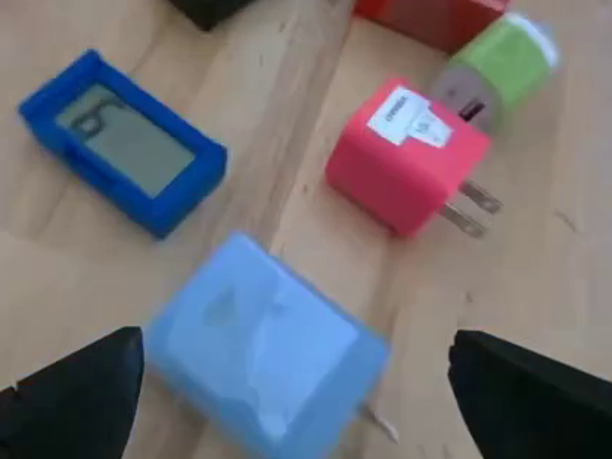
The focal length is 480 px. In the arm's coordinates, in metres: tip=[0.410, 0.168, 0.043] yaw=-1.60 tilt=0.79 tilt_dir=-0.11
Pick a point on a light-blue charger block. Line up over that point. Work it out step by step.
Light-blue charger block: pixel (314, 369)
Going straight down, the gripper lands at: (285, 356)
Offset right in the image ≈ 0.007 m
Offset up in the image ≈ -0.003 m
Image right, in the arm's axes = (cos(yaw), sin(yaw)) = (cos(-1.60), sin(-1.60)) = (-0.029, -1.000)
Image up, in the arm's axes = (-sin(yaw), cos(yaw)) = (1.000, -0.029)
Move = offset right × image right + offset up × image up = 0.007 × (-0.029, -1.000) + (-0.003) × (1.000, -0.029) = (-0.003, -0.007) m
New position = tip + move = (0.410, 0.168) + (-0.003, -0.007) = (0.407, 0.161) m
Distance to move = √((-0.003)² + (-0.007)²) = 0.008 m
Lined up before the move (within 0.02 m)? 0.008 < 0.02, so yes
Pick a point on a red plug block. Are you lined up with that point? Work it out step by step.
Red plug block: pixel (410, 151)
Going straight down, the gripper lands at: (285, 356)
Offset right in the image ≈ 0.038 m
Offset up in the image ≈ 0.061 m
Image right, in the arm's axes = (cos(yaw), sin(yaw)) = (cos(-1.60), sin(-1.60)) = (-0.029, -1.000)
Image up, in the arm's axes = (-sin(yaw), cos(yaw)) = (1.000, -0.029)
Move = offset right × image right + offset up × image up = 0.038 × (-0.029, -1.000) + 0.061 × (1.000, -0.029) = (0.060, -0.040) m
New position = tip + move = (0.410, 0.168) + (0.060, -0.040) = (0.470, 0.128) m
Distance to move = √(0.060² + (-0.040)²) = 0.072 m
Lined up (within 0.02 m)? 0.072 ≥ 0.02, so no
